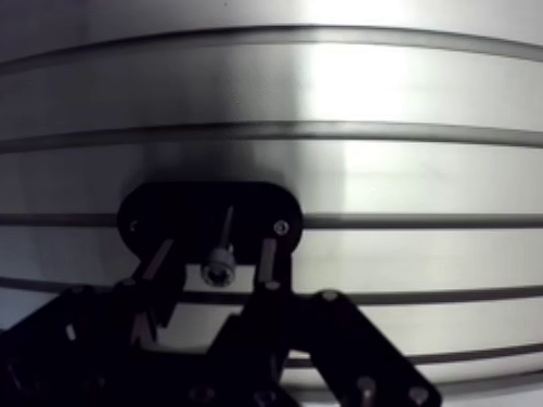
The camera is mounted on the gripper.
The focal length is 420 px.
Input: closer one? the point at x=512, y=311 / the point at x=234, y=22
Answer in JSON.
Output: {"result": "point at x=234, y=22"}
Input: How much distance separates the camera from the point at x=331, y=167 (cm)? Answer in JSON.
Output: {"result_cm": 21.6}
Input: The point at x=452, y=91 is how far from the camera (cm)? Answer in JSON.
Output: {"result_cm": 19.7}
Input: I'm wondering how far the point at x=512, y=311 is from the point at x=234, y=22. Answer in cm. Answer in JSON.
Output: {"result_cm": 24.4}
